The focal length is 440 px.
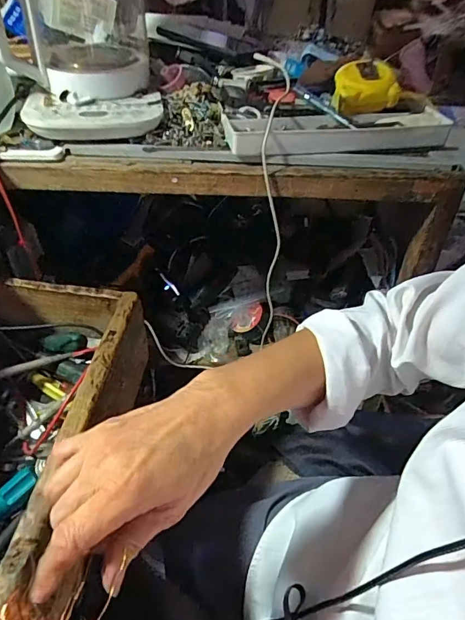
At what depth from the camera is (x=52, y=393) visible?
505mm

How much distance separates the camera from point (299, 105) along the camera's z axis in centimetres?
55.2

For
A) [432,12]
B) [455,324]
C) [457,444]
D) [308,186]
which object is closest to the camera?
[457,444]

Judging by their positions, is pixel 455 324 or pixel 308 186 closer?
pixel 455 324

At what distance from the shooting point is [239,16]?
2.04m

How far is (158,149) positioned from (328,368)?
33.2 cm

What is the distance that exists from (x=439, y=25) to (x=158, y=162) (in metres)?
2.25

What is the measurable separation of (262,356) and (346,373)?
0.07 m

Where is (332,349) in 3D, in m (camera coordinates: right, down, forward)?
(0.086, 0.034, 0.380)

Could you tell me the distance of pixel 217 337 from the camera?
817mm

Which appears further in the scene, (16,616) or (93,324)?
(93,324)

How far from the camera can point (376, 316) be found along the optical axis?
41.1cm

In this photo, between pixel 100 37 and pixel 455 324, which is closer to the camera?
pixel 455 324

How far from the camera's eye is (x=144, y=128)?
0.53 metres

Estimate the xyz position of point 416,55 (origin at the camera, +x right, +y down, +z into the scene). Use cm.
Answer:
(92.2, -126.9, 220.1)

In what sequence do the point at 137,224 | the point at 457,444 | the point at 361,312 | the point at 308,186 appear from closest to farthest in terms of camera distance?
the point at 457,444 < the point at 361,312 < the point at 308,186 < the point at 137,224

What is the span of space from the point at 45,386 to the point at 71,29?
0.54 meters

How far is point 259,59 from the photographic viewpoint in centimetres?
61.4

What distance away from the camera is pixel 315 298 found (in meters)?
0.81

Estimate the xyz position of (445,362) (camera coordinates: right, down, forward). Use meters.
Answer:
(0.181, 0.044, 0.378)

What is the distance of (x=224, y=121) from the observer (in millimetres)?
540

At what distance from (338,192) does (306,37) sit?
37.9 cm

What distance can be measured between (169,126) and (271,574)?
1.763 feet
